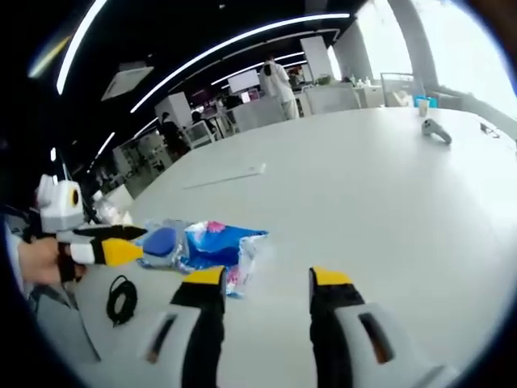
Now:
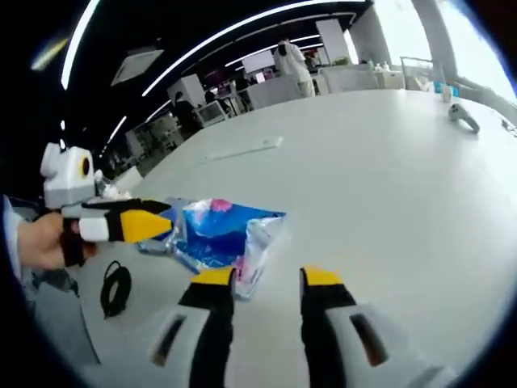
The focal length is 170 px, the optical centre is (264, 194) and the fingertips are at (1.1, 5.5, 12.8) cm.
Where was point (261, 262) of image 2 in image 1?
[251, 270]
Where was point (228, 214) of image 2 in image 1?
[222, 234]
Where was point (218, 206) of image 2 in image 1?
[213, 227]
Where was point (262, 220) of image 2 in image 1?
[251, 237]
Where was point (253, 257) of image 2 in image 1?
[245, 266]
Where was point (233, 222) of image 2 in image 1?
[227, 240]
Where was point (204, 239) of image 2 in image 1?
[204, 254]
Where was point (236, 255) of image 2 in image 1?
[231, 265]
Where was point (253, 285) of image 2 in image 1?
[245, 287]
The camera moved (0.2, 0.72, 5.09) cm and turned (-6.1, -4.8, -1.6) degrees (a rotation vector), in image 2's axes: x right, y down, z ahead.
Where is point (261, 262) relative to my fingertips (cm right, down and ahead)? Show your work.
Same point in image 1: (251, 270)
Lens distortion: too large to triangulate
Estimated depth ≈ 15.5 cm
Right of the camera ≈ -0.3 cm
Down from the camera ≈ 6.6 cm
From the fingertips = (right, down, depth) − fingertips = (-0.3, 6.6, 15.5) − (1.1, 5.5, 12.8) = (-1.4, 1.1, 2.7) cm
If I closed now, would that point be between the fingertips? no
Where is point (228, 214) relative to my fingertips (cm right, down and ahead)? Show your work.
Same point in image 1: (222, 234)
Lens distortion: small
Without the rotation = (222, 234) rotated by (6.1, 4.8, 1.6) degrees = (237, 214)
Shift in x = 237 − 228 = 9 px, too small to triangulate
Estimated depth ≈ 22.6 cm
Right of the camera ≈ -4.9 cm
Down from the camera ≈ 2.8 cm
From the fingertips = (right, down, depth) − fingertips = (-4.9, 2.8, 22.6) − (1.1, 5.5, 12.8) = (-6.0, -2.7, 9.8) cm
If I closed now, would that point be between the fingertips? no
